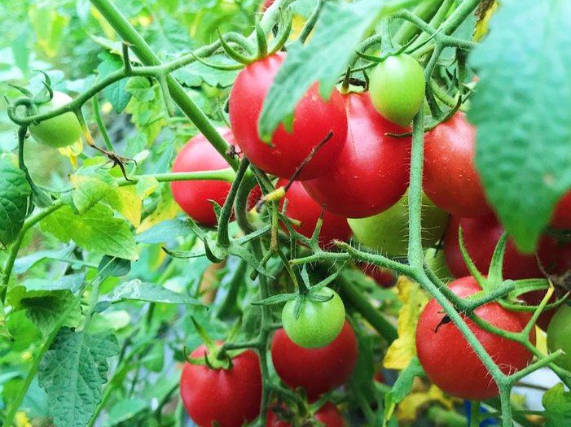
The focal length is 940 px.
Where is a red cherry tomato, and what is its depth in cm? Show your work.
Location: (301, 129)
Opposite edges: (233, 85), (334, 160)
Span in the image = sqrt((334 - 233)^2 + (160 - 85)^2) = 126 px
Actual span: about 3.4 cm
Distance = focal length * actual span / span in the image = 940 * 3.4 / 126 = 25.4 cm
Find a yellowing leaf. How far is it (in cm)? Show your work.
Location: (406, 324)
Opposite edges: (397, 370), (414, 283)
Span in the image = sqrt((414 - 397)^2 + (370 - 283)^2) = 89 px
Actual span: about 3.3 cm
Distance = focal length * actual span / span in the image = 940 * 3.3 / 89 = 34.9 cm
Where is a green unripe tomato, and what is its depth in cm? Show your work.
Location: (397, 227)
Opposite edges: (354, 234), (448, 219)
Span in the image = sqrt((448 - 354)^2 + (234 - 219)^2) = 95 px
Actual span: about 3.2 cm
Distance = focal length * actual span / span in the image = 940 * 3.2 / 95 = 31.7 cm
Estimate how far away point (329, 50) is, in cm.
20.1
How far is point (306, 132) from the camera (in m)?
0.251
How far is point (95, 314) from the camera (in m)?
0.330
